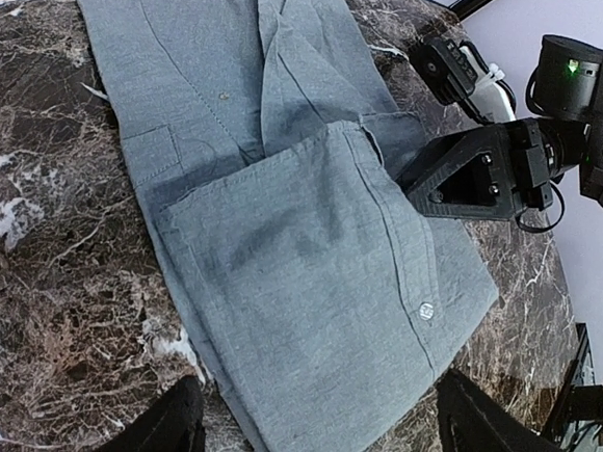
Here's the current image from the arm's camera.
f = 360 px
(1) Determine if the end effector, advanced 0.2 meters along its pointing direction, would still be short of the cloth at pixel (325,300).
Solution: no
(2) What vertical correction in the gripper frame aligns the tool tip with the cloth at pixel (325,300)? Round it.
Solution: down 5 centimeters
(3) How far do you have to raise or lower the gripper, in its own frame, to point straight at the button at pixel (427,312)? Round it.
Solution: down 8 centimeters
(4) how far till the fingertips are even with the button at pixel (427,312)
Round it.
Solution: 12 centimeters
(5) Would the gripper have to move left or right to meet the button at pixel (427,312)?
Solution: right
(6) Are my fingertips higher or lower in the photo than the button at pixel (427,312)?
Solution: lower
